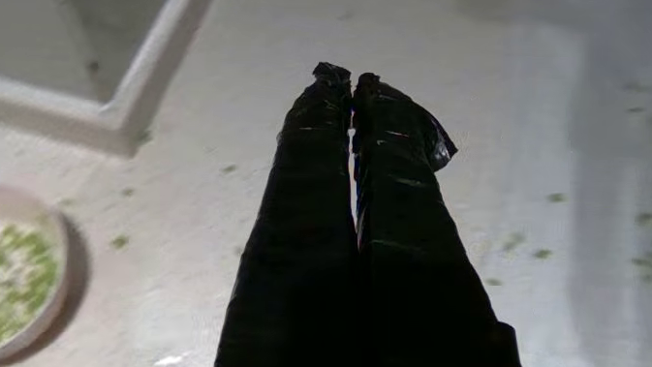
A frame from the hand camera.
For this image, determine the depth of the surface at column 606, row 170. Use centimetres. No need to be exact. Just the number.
48

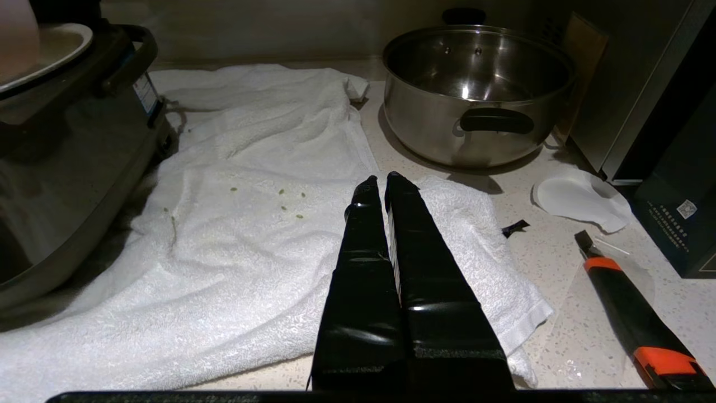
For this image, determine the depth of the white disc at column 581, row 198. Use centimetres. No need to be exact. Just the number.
44

